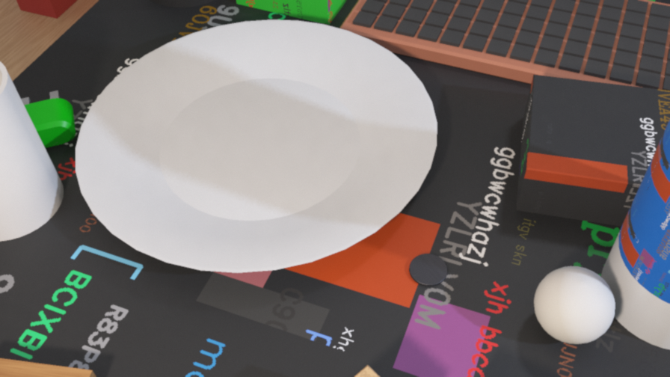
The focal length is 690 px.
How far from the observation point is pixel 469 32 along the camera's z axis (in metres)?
0.56

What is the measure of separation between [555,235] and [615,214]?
40 millimetres

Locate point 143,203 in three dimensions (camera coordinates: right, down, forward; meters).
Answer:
(-0.127, 0.010, 0.458)

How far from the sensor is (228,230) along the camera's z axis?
1.459 ft

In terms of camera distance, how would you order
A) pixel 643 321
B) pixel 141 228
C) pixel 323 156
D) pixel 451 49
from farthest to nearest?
1. pixel 451 49
2. pixel 323 156
3. pixel 141 228
4. pixel 643 321

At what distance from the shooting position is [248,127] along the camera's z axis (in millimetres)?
514

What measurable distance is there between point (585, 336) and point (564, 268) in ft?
0.13

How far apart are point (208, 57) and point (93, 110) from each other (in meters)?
0.10

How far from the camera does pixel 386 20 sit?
57.7cm

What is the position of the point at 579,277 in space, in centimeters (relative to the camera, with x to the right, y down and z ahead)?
(13.2, 4.8, 37.2)

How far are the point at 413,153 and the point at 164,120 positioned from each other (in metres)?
0.19

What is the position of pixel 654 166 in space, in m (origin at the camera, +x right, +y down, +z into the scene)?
(0.158, -0.011, 0.340)

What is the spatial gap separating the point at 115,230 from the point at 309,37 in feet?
0.76

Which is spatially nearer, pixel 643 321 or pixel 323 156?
pixel 643 321

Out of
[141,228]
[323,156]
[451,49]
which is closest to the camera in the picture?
[141,228]

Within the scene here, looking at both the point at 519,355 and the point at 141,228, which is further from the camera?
the point at 141,228

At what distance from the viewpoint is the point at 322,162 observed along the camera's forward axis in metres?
0.49

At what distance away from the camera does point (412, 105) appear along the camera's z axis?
50.4 cm

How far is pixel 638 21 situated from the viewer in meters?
0.56

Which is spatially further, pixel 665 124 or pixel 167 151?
pixel 167 151

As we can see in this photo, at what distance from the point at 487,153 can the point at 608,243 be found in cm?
10.4

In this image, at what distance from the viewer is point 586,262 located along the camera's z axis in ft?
1.41

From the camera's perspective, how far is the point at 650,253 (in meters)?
0.35
